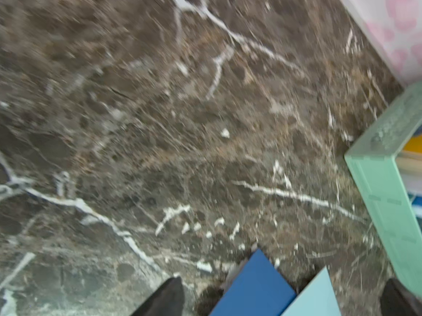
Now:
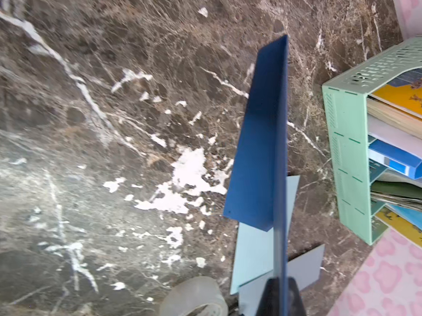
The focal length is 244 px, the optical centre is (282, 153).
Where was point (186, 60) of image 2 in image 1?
[218, 180]
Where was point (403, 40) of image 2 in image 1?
[404, 89]
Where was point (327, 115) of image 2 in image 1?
[357, 182]
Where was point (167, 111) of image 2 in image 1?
[208, 234]
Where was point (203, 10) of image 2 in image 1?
[225, 132]
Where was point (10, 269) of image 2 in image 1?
out of view
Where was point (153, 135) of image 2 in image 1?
[199, 263]
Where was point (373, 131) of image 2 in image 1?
[411, 187]
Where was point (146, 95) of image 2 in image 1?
[186, 226]
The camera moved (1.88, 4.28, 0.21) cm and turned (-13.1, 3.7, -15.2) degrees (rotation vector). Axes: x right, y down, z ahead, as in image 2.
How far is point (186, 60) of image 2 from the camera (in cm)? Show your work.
In image 1: (218, 180)
Lens distortion: small, but non-square pixels can throw off triangulation
Depth: about 28.6 cm
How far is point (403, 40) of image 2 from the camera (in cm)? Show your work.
In image 1: (404, 89)
Lens distortion: small, but non-square pixels can throw off triangulation
Depth: about 49.5 cm
